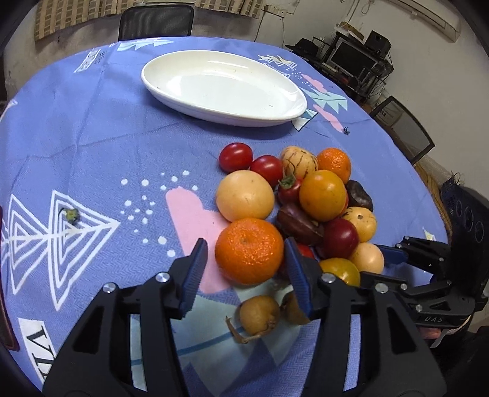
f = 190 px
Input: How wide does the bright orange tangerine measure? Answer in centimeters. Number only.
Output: 4.4
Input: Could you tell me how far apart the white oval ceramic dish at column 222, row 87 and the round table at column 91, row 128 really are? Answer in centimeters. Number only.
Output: 20.5
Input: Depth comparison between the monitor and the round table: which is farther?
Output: monitor
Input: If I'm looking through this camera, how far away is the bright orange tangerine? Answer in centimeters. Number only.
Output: 10.7
